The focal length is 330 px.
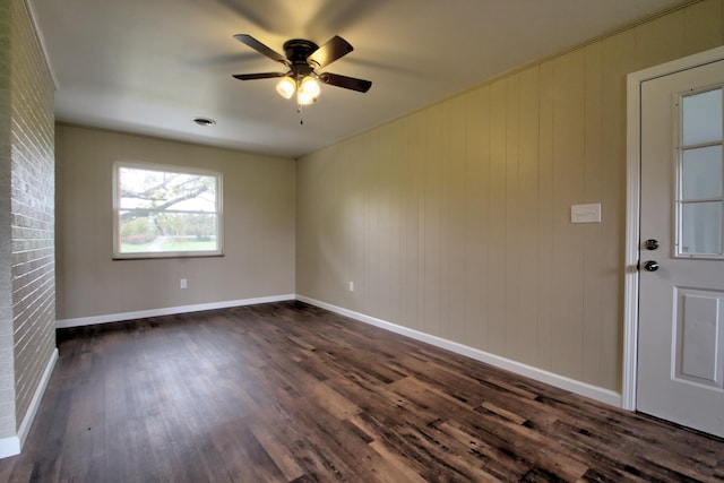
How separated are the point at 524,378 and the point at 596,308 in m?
0.77

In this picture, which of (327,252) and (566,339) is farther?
(327,252)

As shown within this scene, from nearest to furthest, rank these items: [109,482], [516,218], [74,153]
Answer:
[109,482] → [516,218] → [74,153]

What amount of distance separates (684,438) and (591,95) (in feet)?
6.95

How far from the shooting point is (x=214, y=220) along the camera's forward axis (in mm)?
5047

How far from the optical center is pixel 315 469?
1.60 meters

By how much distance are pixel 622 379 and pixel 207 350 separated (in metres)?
3.38

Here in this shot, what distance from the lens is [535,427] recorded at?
194 centimetres

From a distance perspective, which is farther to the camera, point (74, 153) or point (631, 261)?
point (74, 153)

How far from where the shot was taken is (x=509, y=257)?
2.73 meters

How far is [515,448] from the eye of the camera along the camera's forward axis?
175 centimetres

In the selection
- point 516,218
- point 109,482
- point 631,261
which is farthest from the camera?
point 516,218

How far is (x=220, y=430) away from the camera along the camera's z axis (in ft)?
6.31

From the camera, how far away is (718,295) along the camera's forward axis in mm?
1844

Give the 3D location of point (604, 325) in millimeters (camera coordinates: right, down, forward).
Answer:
(1615, 557, 2225)

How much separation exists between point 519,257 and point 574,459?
1401mm

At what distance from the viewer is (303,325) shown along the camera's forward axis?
415cm

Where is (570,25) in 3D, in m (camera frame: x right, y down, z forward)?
(1.30, -1.35, 2.08)

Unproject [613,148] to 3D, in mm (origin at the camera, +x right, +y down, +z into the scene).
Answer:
(1633, -602, 2168)

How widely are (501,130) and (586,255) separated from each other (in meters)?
1.17

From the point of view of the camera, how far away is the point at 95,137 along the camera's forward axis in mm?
4168

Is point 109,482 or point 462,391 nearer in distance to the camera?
point 109,482

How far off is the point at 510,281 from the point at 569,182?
858mm
